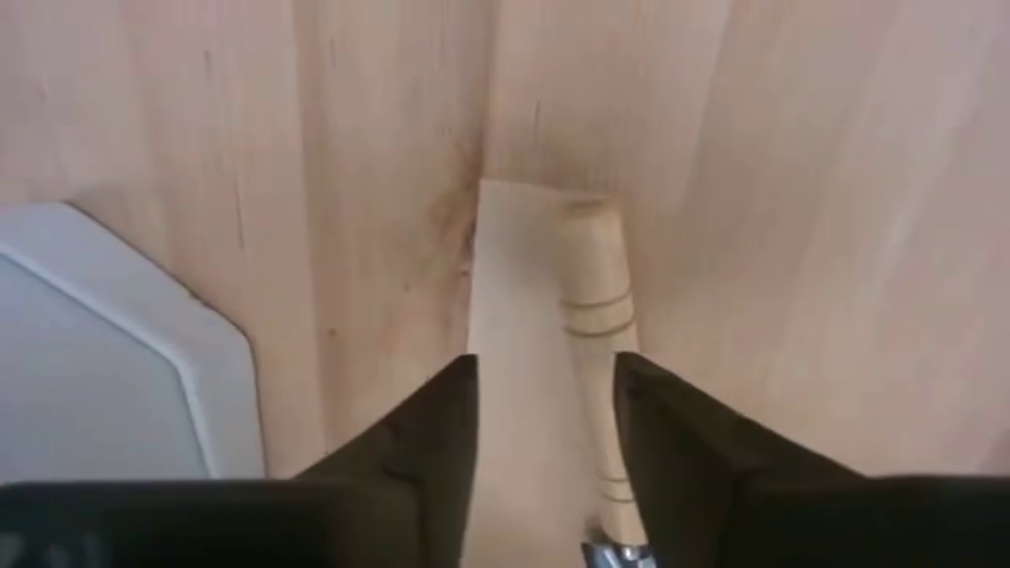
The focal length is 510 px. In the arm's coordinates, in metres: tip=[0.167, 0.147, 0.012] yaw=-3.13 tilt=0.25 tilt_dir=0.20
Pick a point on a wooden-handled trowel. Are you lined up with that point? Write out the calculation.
Wooden-handled trowel: at (598, 338)
Spot straight below the gripper: (559, 339)
Gap right in the picture ≈ 0.010 m
Gap up in the picture ≈ 0.003 m
Picture right, in the arm's axes = (cos(yaw), sin(yaw)) = (cos(-3.13), sin(-3.13)) = (-1.000, -0.012)
Picture up, in the arm's axes = (-sin(yaw), cos(yaw)) = (0.012, -1.000)
Move = gap right · picture right + gap up · picture up = 0.010 · (-1.000, -0.012) + 0.003 · (0.012, -1.000) = (-0.010, -0.003) m
Target = tip + move = (0.167, 0.147) + (-0.010, -0.003) = (0.157, 0.144) m
Length of the move = √((-0.010)² + (-0.003)²) = 0.010 m
Lined up (within 0.02 m)? 0.010 < 0.02, so yes
